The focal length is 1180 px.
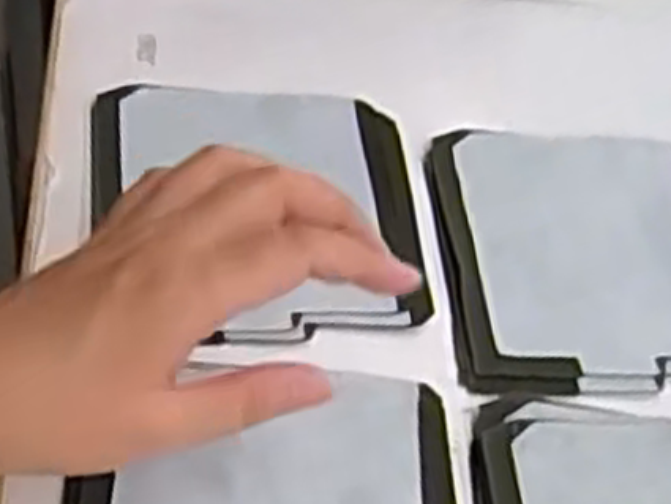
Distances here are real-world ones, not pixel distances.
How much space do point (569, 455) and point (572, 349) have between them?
0.171 ft

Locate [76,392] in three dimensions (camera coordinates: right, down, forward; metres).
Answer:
(-0.076, 0.041, 0.338)

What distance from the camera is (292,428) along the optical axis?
0.429 m

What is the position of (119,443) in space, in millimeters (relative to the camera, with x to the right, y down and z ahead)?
(-66, 58, 349)

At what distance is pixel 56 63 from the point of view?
1.691 ft

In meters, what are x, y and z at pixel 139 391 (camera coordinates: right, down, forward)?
(-0.059, 0.042, 0.347)

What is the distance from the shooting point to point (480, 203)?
512 mm

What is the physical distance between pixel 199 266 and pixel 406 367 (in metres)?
0.137

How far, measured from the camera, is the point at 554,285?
49.2 cm

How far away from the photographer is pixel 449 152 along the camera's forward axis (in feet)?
1.769

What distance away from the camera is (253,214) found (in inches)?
14.42

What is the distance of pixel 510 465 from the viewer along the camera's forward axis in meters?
0.432

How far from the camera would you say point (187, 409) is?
35.6 cm

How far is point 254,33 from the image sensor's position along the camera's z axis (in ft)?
1.885

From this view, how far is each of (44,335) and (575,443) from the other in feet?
0.691

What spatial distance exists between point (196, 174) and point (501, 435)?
0.503 feet
